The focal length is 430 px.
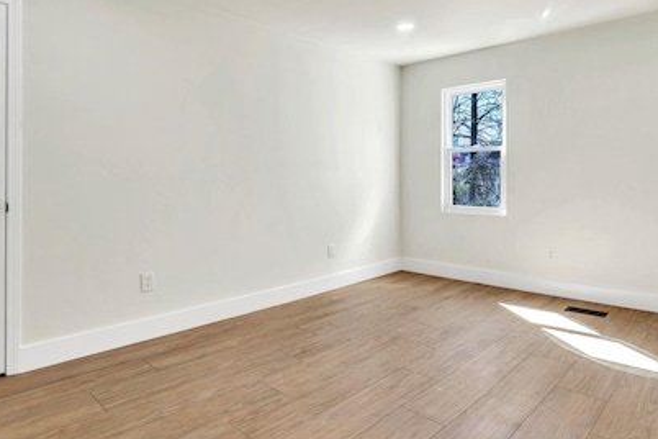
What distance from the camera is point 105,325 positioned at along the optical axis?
3013mm

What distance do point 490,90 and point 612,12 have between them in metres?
1.36

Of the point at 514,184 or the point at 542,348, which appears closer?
the point at 542,348

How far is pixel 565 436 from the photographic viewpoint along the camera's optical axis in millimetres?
1932

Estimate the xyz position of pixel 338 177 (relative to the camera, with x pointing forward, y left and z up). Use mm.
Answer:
(4526, -105, 452)

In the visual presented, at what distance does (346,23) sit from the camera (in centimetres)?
370

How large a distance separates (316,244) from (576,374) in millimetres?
2498

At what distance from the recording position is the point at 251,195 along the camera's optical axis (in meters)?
3.77

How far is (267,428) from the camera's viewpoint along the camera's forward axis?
207 centimetres

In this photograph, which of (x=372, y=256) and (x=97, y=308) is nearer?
(x=97, y=308)

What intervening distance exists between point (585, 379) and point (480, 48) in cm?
335

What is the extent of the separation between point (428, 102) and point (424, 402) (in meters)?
3.64

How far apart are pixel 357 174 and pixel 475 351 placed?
7.88ft

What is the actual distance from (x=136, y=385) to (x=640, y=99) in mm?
4266

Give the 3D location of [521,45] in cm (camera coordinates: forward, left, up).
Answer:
(412, -192, 174)

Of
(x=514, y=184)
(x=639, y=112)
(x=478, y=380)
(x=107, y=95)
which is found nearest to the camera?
(x=478, y=380)

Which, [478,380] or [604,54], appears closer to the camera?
[478,380]

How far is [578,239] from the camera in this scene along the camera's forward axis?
394cm

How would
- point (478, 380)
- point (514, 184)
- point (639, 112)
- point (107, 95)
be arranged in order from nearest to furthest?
point (478, 380) → point (107, 95) → point (639, 112) → point (514, 184)

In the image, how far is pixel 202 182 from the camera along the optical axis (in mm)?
3444

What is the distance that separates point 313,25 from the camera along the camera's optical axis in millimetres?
3755

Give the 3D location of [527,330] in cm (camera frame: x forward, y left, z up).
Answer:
(323, -149, -81)

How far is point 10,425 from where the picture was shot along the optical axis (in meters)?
2.15
